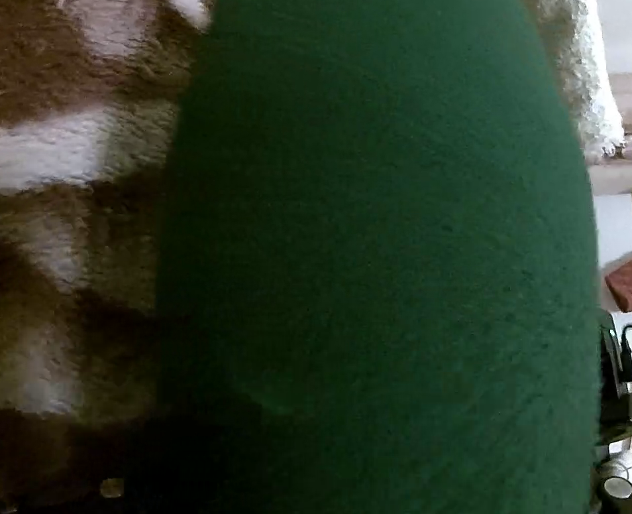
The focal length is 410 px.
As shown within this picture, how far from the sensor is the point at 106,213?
8.8 cm

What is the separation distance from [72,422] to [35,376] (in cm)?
1.4

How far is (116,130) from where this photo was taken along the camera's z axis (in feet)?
0.296

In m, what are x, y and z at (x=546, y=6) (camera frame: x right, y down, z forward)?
(0.113, -0.133, 0.157)

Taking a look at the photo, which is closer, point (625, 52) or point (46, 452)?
point (46, 452)

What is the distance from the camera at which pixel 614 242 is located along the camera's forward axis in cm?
116.4

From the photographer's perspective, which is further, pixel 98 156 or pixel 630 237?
pixel 630 237

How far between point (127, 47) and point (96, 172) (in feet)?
0.117

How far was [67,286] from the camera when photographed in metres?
0.080

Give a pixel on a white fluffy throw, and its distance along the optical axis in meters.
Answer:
(556,7), 0.156 meters

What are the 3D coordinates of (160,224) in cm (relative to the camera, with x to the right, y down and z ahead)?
(-4.0, -0.9, 10.0)

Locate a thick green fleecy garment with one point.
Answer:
(376, 273)

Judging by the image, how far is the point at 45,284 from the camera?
0.246 feet

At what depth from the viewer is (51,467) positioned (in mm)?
69

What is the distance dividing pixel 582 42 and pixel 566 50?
0.039 feet

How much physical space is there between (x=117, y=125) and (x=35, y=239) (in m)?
0.034

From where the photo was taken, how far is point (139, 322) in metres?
0.094

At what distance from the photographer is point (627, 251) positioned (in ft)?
3.677

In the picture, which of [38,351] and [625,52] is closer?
[38,351]
